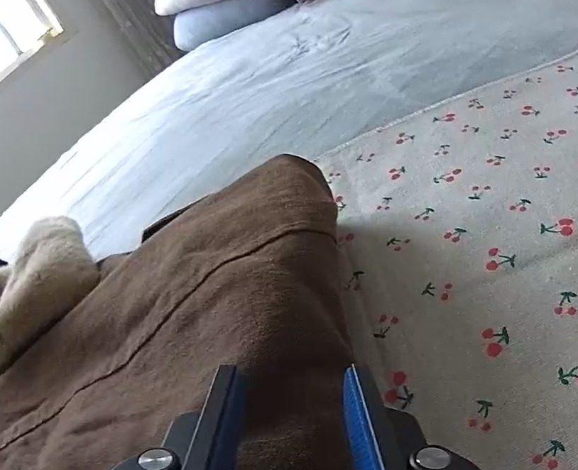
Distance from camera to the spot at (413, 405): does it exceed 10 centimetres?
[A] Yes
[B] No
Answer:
[A]
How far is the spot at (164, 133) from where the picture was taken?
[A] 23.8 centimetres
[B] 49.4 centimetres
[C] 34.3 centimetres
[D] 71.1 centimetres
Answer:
[D]
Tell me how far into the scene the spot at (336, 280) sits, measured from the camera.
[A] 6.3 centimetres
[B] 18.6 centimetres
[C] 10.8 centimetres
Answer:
[B]
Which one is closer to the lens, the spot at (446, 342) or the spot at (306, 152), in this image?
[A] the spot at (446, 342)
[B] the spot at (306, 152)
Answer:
[A]
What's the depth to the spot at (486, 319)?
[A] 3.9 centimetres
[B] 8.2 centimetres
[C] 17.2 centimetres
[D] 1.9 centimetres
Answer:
[C]
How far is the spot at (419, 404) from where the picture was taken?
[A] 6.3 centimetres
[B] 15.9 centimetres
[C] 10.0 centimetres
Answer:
[B]
